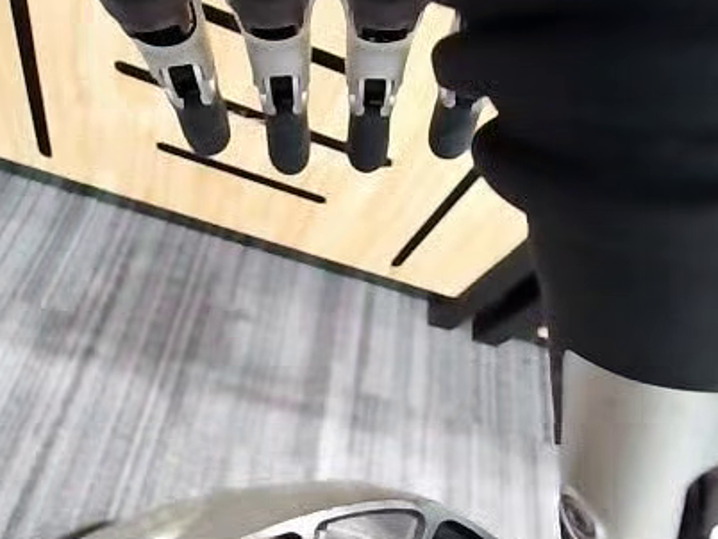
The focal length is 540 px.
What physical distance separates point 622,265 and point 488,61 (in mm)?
29

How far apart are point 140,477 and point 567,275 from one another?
1.925ft

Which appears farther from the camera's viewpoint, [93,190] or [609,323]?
[93,190]

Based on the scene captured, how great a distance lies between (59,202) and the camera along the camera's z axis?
682 millimetres

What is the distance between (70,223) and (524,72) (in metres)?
0.721

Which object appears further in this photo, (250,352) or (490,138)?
(250,352)

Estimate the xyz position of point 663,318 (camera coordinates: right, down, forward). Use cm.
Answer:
(3.6, 0.6, 6.5)

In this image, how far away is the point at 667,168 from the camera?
0.056 metres

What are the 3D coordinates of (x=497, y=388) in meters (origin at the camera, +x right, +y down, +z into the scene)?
(0.208, 0.180, 0.813)

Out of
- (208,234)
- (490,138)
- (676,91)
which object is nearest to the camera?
(676,91)

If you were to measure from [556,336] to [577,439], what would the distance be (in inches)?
0.70

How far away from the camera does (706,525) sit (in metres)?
0.080

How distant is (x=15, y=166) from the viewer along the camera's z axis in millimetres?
684

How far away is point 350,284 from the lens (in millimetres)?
797

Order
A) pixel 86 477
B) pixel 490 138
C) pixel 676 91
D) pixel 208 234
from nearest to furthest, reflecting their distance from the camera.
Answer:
pixel 676 91 < pixel 490 138 < pixel 86 477 < pixel 208 234

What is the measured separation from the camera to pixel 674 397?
0.070 metres

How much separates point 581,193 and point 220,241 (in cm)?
71.5

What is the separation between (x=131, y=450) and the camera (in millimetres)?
562

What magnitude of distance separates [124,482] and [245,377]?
17.8 cm

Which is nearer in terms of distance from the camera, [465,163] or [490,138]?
[490,138]

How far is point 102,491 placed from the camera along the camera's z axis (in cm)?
53.1

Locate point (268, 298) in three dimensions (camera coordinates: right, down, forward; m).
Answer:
(-0.123, 0.041, 0.730)

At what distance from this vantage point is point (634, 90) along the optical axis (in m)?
0.054
